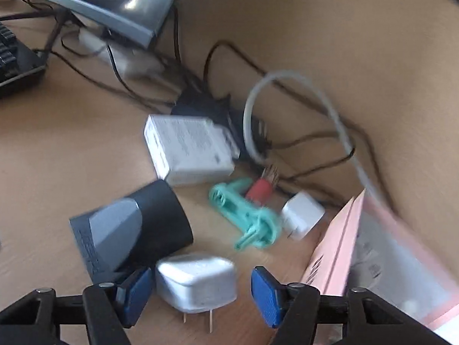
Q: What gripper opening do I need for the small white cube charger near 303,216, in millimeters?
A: 36 millimeters
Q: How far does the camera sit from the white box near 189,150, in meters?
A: 0.247 meters
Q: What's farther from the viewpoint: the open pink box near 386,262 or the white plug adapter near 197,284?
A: the open pink box
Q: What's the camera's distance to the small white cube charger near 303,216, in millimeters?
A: 255 millimeters
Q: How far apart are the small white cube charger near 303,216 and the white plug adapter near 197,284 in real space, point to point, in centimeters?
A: 15.3 centimeters
